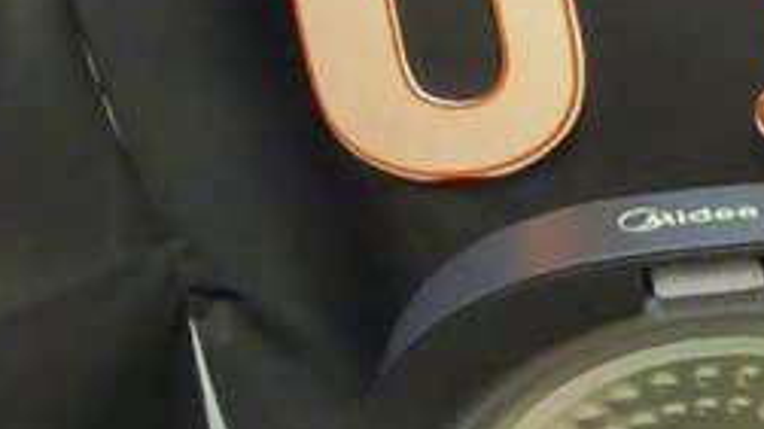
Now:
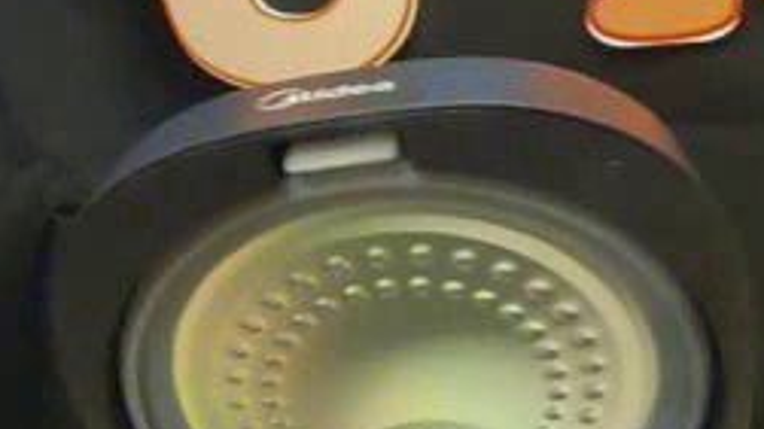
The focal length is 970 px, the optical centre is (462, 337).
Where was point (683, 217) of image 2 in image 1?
out of view
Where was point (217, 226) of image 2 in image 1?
[561, 348]
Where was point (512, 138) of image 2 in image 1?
out of view
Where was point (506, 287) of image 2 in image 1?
out of view
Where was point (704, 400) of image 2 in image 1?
out of view
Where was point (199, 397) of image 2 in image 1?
out of view
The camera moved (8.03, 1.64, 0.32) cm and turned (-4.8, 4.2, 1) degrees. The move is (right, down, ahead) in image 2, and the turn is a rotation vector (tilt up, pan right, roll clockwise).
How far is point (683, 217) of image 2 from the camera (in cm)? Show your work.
In image 1: out of view, so can't triangulate
Estimated depth ~ 26.5 cm
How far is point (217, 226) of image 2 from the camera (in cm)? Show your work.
In image 1: (561, 348)
Lens distortion: too large to triangulate
Estimated depth ~ 27.9 cm
